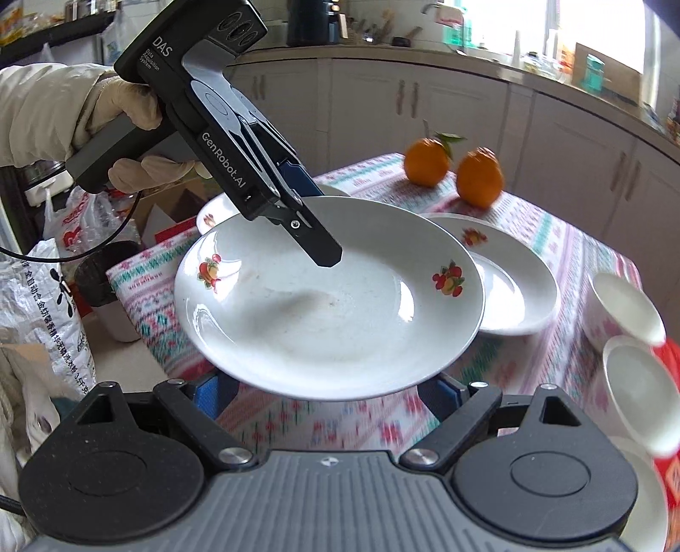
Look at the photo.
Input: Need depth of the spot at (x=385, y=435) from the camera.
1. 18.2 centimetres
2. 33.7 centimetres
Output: 1.
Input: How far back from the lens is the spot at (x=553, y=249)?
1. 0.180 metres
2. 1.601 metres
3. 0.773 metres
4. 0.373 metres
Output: 4.
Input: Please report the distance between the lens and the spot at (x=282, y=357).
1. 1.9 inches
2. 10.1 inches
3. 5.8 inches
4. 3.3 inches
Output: 3.
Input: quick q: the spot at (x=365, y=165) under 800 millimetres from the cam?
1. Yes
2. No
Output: 1.
